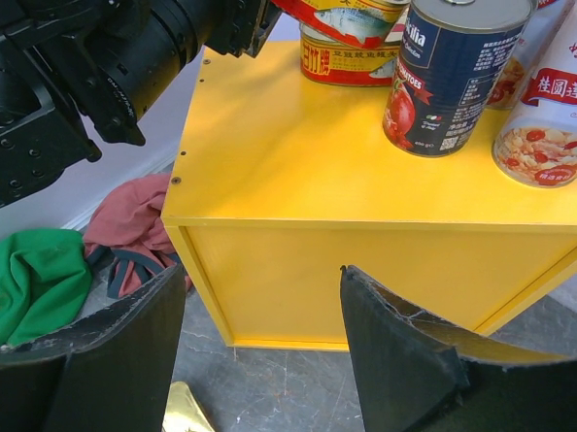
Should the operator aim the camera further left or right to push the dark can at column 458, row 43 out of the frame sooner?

left

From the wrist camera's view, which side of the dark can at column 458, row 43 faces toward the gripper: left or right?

left

